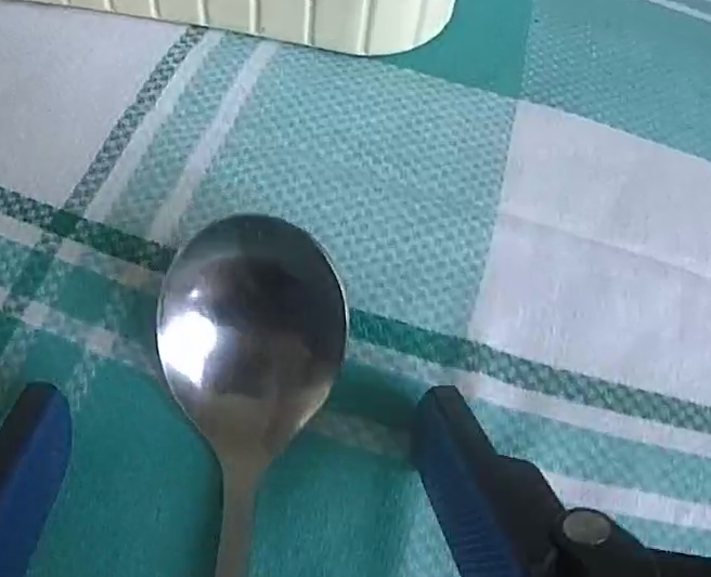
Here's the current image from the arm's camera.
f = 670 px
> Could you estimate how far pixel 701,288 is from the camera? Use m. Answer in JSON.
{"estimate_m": 0.152}
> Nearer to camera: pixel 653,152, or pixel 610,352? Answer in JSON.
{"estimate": "pixel 610,352"}
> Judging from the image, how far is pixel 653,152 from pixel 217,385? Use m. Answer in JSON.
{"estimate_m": 0.133}
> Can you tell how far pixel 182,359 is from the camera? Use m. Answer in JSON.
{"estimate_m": 0.117}
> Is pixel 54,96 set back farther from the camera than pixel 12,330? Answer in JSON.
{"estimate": true}
